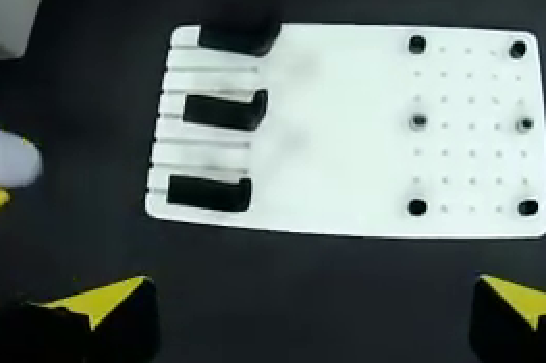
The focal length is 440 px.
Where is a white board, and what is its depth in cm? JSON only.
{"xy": [339, 160], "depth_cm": 30.7}
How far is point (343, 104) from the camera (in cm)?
31.8
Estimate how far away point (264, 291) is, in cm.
29.4
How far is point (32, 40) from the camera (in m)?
0.375
